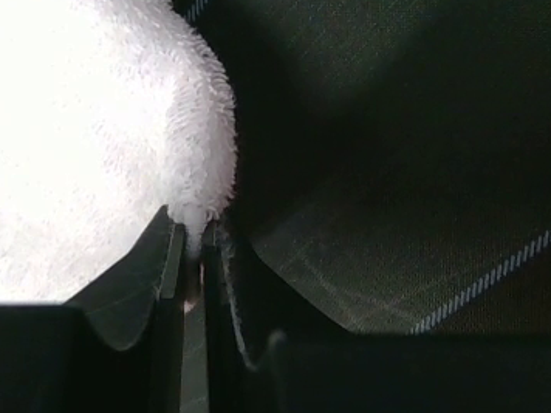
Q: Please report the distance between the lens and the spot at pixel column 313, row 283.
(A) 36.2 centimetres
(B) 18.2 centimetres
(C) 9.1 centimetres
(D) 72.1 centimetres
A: B
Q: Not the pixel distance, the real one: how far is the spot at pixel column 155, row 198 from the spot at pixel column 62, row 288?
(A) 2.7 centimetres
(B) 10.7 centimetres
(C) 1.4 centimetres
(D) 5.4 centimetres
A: D
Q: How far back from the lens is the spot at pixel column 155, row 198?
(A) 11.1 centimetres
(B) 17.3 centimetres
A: B
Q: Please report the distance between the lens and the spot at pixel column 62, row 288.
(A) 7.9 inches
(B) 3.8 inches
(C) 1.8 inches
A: A
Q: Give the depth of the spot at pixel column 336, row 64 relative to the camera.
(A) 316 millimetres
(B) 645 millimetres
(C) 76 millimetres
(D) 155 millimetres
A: D
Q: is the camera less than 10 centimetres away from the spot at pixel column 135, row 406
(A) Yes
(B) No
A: A
